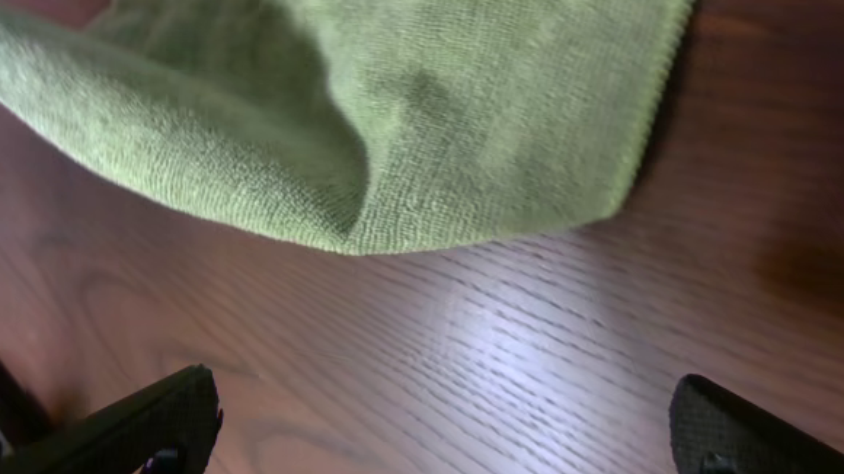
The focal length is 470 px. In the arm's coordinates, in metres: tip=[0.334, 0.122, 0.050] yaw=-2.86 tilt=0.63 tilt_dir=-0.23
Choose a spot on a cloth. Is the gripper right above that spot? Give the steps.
Cloth: pixel (360, 115)
Spot straight below the gripper: (548, 325)
Offset right in the picture ~ -0.066 m
Offset up in the picture ~ 0.066 m
Picture right, in the arm's axes = (cos(yaw), sin(yaw)) = (cos(-2.86), sin(-2.86)) = (-0.961, -0.278)
Picture up, in the arm's axes = (-sin(yaw), cos(yaw)) = (0.278, -0.961)
Move = offset right * picture right + offset up * picture up = -0.066 * (-0.961, -0.278) + 0.066 * (0.278, -0.961) = (0.082, -0.045) m
New position = tip + move = (0.334, 0.122) + (0.082, -0.045) = (0.416, 0.077) m
Distance to move = sqrt(0.082**2 + (-0.045)**2) = 0.094 m
Lined up (within 0.02 m)? 0.094 >= 0.02, so no
